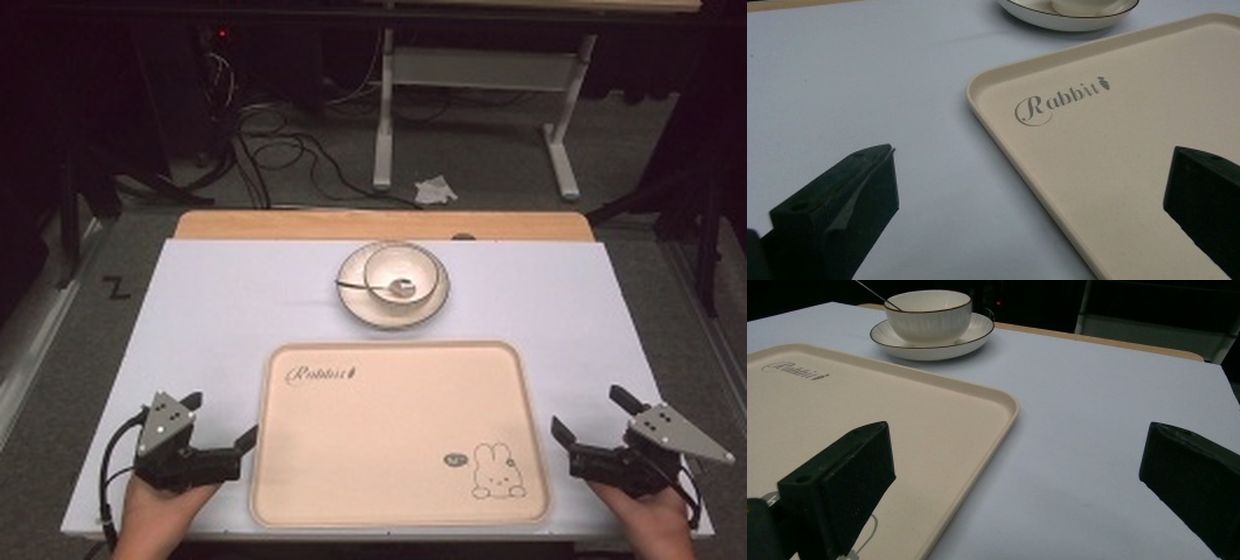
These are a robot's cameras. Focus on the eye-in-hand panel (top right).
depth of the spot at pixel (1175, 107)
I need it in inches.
9.2
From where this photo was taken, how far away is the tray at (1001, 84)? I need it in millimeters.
245
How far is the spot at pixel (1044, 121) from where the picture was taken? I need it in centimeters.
21.4
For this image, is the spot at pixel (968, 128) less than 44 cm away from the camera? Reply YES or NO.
YES
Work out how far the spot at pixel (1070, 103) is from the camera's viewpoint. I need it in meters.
0.231
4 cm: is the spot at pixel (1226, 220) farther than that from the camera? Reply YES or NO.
YES
